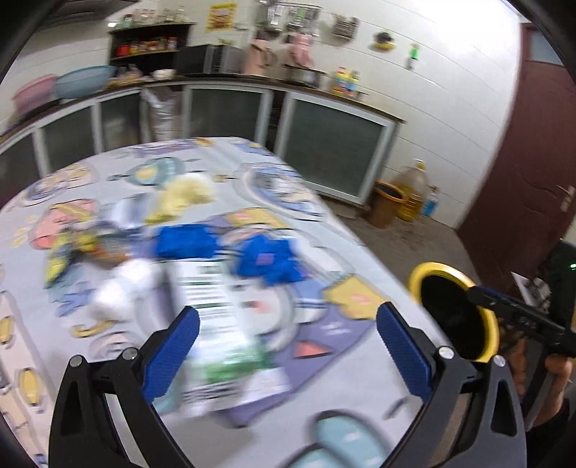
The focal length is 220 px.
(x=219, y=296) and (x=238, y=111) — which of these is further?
(x=238, y=111)

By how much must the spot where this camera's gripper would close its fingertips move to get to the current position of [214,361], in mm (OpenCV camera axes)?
(-57, 55, 17)

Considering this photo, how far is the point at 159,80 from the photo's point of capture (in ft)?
3.480

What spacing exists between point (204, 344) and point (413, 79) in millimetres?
1981

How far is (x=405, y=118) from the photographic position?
1.372 meters

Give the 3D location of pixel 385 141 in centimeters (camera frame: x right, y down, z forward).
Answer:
(54.7, -58.5, 106.5)

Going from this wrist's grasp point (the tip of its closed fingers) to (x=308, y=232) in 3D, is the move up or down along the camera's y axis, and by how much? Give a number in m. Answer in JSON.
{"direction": "up", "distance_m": 0.055}

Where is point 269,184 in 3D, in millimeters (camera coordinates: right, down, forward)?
(-37, -121, 431)

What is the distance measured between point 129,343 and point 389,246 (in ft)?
4.669

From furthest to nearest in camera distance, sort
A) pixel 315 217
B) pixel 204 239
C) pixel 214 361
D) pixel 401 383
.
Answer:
pixel 315 217, pixel 204 239, pixel 401 383, pixel 214 361

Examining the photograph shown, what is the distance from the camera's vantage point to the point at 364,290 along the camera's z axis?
274mm

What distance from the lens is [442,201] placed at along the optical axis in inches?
66.70

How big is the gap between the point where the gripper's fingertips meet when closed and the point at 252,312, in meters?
0.105

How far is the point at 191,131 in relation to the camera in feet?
4.265

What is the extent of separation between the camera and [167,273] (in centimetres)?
21.3

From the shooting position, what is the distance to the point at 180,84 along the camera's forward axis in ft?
3.560

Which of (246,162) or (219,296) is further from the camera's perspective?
(246,162)

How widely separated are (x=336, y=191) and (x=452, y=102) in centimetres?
134.7

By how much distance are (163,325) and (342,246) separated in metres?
0.270

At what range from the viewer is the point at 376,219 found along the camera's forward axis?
4.687ft

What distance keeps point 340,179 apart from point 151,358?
1368mm

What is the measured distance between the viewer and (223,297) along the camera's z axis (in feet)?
0.642

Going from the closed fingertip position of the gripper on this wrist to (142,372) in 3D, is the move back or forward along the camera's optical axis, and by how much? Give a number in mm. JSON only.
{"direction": "back", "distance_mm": 75}

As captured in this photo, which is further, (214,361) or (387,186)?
(387,186)

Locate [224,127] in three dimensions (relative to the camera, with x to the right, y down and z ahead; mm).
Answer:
(-415, -769, 1258)

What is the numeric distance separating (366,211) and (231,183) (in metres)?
1.256

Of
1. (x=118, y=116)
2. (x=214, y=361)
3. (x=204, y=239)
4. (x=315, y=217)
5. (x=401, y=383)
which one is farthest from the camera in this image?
(x=118, y=116)
